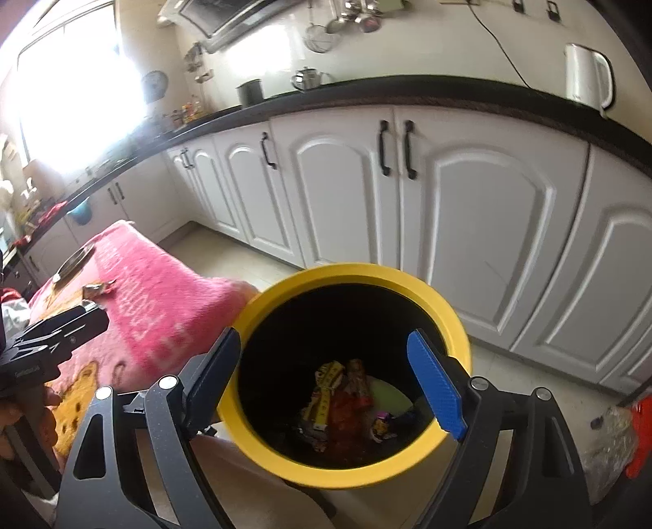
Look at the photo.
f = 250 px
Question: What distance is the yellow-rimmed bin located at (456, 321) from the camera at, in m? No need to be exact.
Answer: I'd say 0.24 m.

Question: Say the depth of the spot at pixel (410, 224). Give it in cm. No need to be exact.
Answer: About 56 cm.

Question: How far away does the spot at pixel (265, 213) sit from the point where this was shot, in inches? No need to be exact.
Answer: Roughly 38 in.

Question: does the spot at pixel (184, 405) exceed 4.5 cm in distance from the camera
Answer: yes

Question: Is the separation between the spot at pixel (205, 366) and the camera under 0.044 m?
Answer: no

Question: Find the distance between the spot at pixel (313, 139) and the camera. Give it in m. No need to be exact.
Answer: Approximately 0.59 m.

